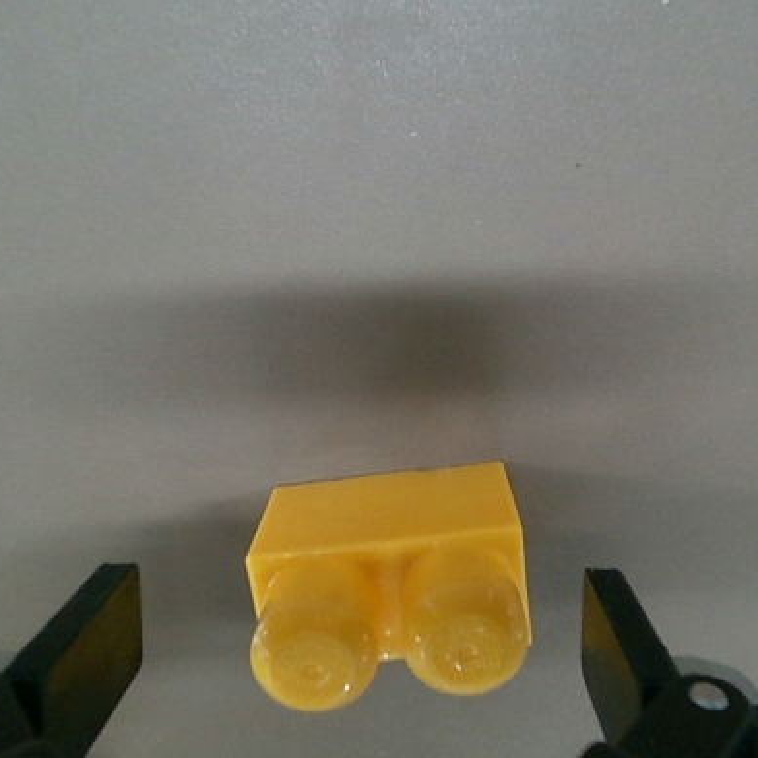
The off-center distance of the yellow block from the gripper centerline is 0.002 meters to the right.
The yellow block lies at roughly 0.167 meters from the camera.
